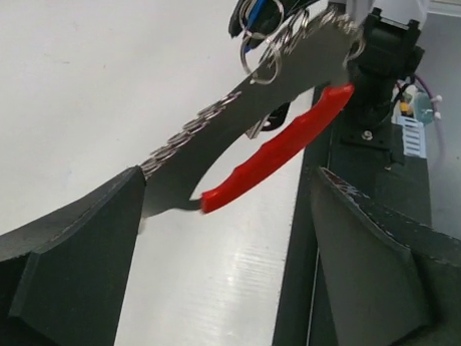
<question>Along the gripper's forward direction, how far do the fingertips have left to the black strip located at (295, 302) in mm? Number only.</question>
<answer>44</answer>
<question>Does the black strip located at (295, 302) lie on the left-hand or right-hand side of the gripper?</question>
<answer>right</answer>
